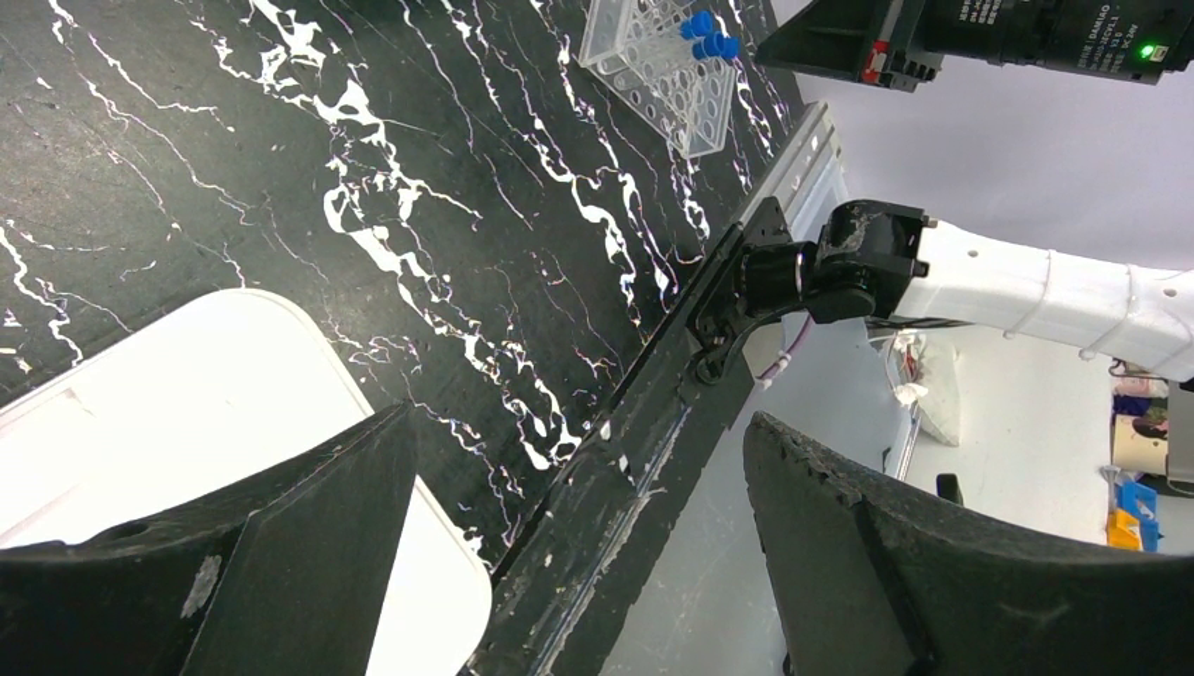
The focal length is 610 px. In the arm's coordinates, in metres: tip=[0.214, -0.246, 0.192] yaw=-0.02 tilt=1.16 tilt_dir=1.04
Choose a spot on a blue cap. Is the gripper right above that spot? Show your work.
Blue cap: at (694, 27)
Spot straight below the gripper: (290, 397)
Gap right in the picture ≈ 0.203 m
Gap up in the picture ≈ 0.222 m
Picture right, in the arm's axes = (cos(yaw), sin(yaw)) = (cos(-0.02), sin(-0.02)) = (1.000, -0.020)
Picture up, in the arm's axes = (-sin(yaw), cos(yaw)) = (0.020, 1.000)
Move = gap right · picture right + gap up · picture up = 0.203 · (1.000, -0.020) + 0.222 · (0.020, 1.000) = (0.207, 0.218) m
New position = tip + move = (0.214, -0.246) + (0.207, 0.218) = (0.421, -0.028) m
Length of the move = √(0.207² + 0.218²) = 0.301 m
Lined up (within 0.02 m)? 0.301 ≥ 0.02, so no
